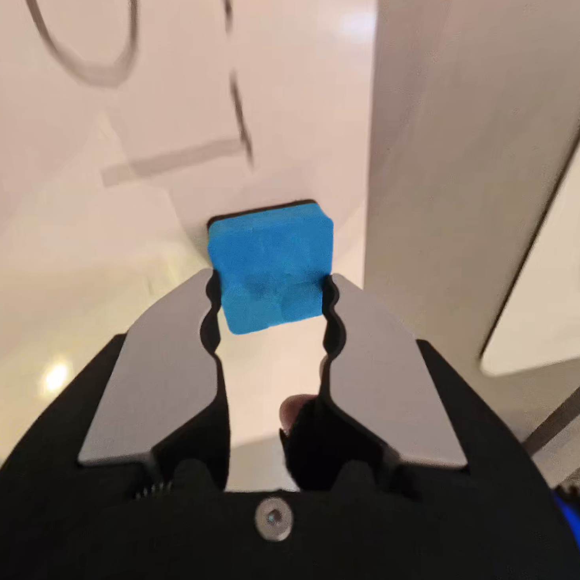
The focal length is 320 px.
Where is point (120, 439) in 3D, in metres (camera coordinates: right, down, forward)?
(-0.034, 0.030, 0.062)

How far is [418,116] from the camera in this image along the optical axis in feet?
0.44

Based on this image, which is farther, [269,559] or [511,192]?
[511,192]

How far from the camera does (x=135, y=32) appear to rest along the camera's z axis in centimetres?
9.6

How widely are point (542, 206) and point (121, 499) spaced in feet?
0.73

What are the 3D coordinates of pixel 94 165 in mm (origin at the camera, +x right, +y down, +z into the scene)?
(-70, -45, 112)

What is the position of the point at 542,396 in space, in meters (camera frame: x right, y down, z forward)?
(0.240, 0.101, 0.315)

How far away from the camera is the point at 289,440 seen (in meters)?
0.11

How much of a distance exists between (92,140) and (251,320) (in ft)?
0.29

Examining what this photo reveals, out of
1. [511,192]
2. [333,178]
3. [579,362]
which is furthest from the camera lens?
[579,362]

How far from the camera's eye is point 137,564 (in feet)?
0.14

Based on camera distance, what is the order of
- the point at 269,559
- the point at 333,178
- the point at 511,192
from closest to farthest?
the point at 269,559
the point at 333,178
the point at 511,192

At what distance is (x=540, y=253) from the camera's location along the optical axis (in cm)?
19.5

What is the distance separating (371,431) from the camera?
67 millimetres

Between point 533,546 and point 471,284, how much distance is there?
0.17 m

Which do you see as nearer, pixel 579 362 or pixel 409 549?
pixel 409 549

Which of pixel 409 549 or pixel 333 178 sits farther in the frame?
pixel 333 178

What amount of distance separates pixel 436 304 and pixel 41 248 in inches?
8.15

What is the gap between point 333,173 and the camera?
0.14m

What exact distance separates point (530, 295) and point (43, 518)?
0.26 metres

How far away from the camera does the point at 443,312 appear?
20.8 cm

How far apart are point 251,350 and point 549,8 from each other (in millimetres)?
192

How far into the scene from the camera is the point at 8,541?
0.05 m
